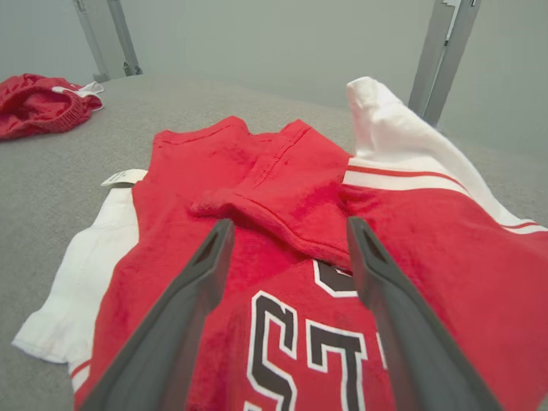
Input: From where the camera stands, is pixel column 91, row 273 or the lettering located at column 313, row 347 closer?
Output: the lettering located at column 313, row 347
